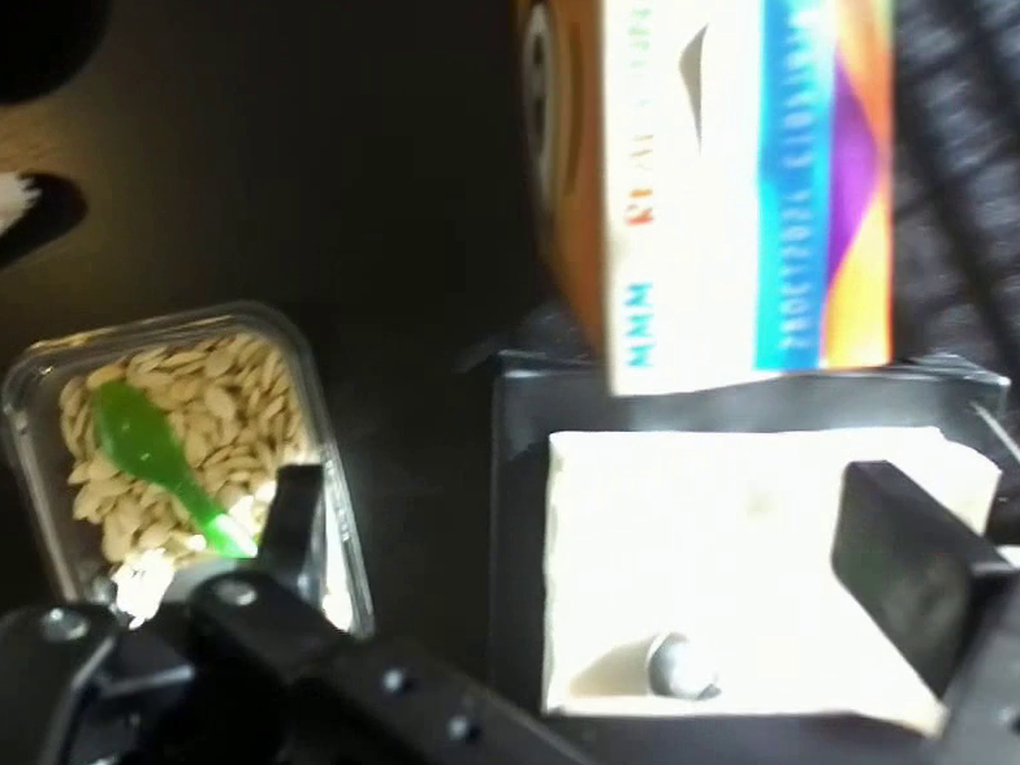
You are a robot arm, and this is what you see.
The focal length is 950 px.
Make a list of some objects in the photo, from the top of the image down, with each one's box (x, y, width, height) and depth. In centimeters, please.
1. black tray: [488, 354, 522, 358]; 42.1 cm
2. white paper towel: [543, 428, 456, 303]; 38.2 cm
3. small silver metal object: [645, 632, 76, 69]; 38.0 cm

